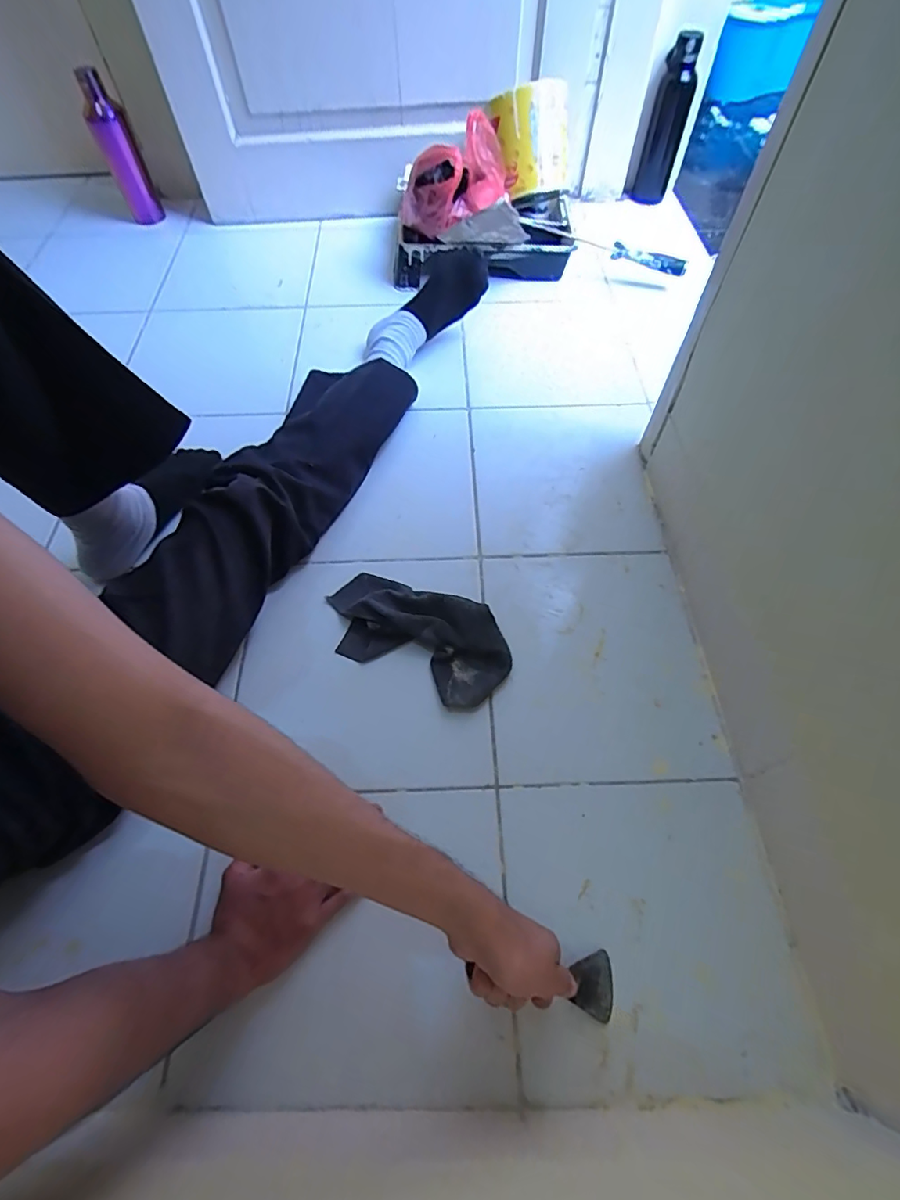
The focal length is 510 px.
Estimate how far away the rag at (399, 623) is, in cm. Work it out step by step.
Edges: (334, 593), (506, 680)
Real span ≈ 23.4 cm
Span in pixels = √((506 − 334)² + (680 − 593)²) = 193 px
Distance = focal length × real span ÷ span in pixels = 510 × 23.4 ÷ 193 = 61.8 cm
